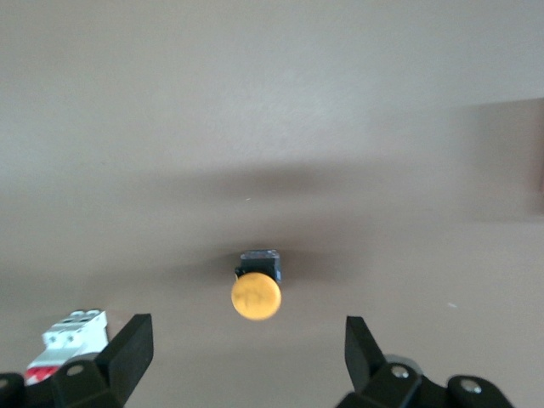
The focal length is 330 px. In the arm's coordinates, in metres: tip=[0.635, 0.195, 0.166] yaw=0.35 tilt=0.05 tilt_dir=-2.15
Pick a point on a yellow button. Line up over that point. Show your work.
Yellow button: pixel (256, 295)
Where the gripper would land: (268, 240)
Gap right in the picture ≈ -0.007 m
Gap up in the picture ≈ -0.025 m
Picture right, in the arm's axes = (cos(yaw), sin(yaw)) = (cos(0.35), sin(0.35)) = (0.939, 0.343)
Picture up, in the arm's axes = (-sin(yaw), cos(yaw)) = (-0.343, 0.939)
Move = gap right × picture right + gap up × picture up = -0.007 × (0.939, 0.343) + (-0.025) × (-0.343, 0.939) = (0.002, -0.026) m
Target = tip + move = (0.635, 0.195) + (0.002, -0.026) = (0.637, 0.169) m
Length of the move = √(0.002² + (-0.026)²) = 0.026 m
Already lined up (within 0.02 m)? 0.026 ≥ 0.02, so no
